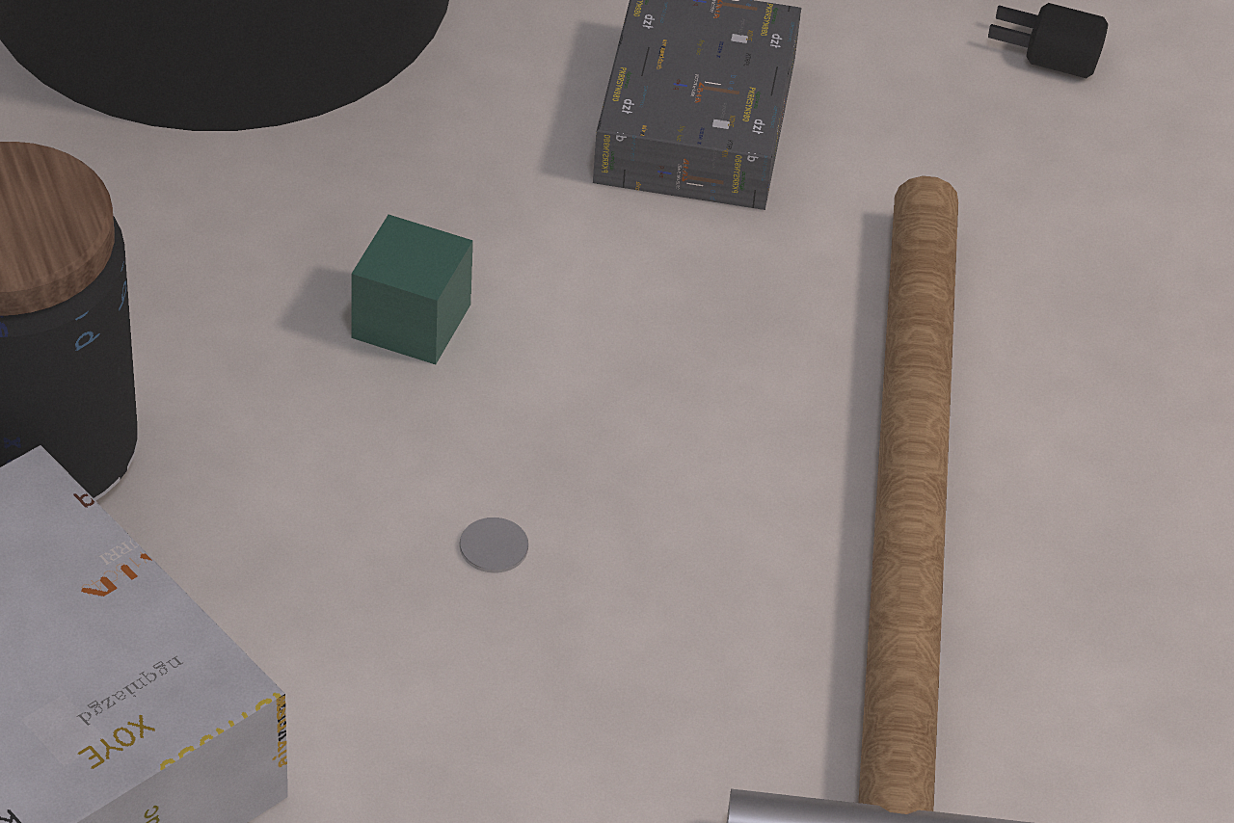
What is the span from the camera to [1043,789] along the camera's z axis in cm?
114.5

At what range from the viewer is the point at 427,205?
1.319 m

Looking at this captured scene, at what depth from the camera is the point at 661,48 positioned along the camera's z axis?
1345mm

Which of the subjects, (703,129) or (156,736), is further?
(703,129)

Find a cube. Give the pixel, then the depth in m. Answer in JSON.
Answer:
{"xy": [411, 289], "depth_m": 1.240}

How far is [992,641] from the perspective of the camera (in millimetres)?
1187

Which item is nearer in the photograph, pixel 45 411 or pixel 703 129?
pixel 45 411

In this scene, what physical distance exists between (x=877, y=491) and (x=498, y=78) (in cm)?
26.8

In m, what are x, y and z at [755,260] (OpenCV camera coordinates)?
(0.053, -0.058, 1.309)

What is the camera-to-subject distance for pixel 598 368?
1.265m

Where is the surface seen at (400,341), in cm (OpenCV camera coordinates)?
(-8.0, -2.6, 126.0)

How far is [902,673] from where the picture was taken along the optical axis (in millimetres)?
1143

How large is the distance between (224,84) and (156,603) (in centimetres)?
29.0

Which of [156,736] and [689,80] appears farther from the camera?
[689,80]

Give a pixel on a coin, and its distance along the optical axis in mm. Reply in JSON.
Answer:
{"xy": [494, 544], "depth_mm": 1201}

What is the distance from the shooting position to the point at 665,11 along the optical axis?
136.1 cm

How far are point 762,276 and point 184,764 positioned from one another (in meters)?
0.345

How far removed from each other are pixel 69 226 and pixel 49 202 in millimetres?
14

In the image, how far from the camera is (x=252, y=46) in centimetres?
131.0
